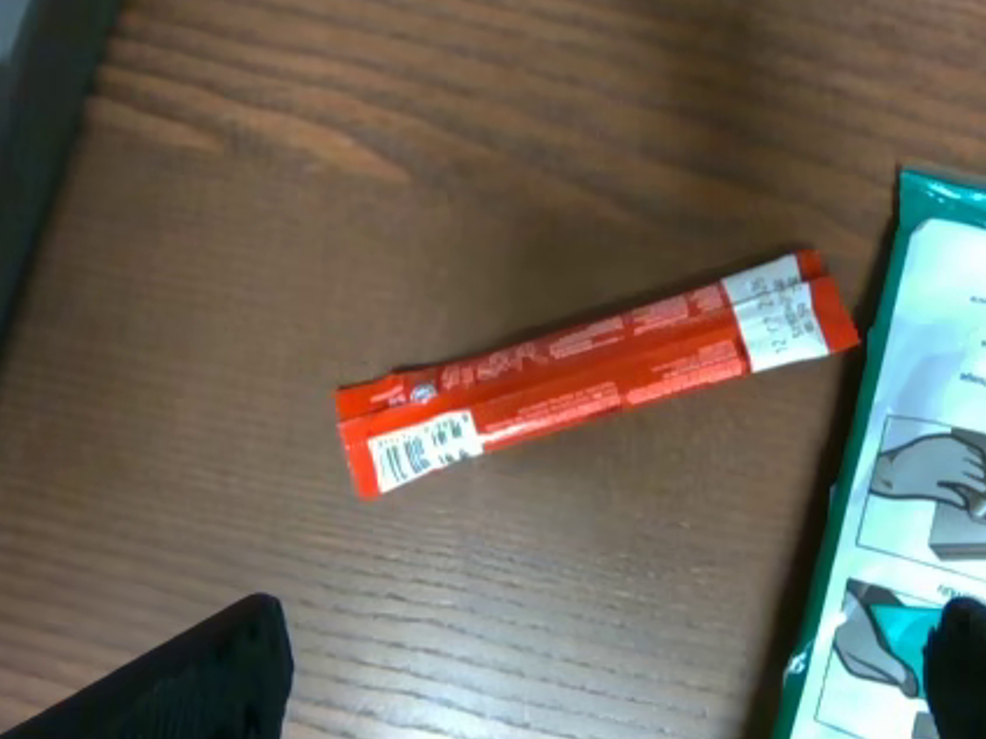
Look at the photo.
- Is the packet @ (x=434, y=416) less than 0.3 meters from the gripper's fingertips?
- yes
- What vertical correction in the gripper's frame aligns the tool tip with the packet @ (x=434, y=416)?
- down 0.041 meters
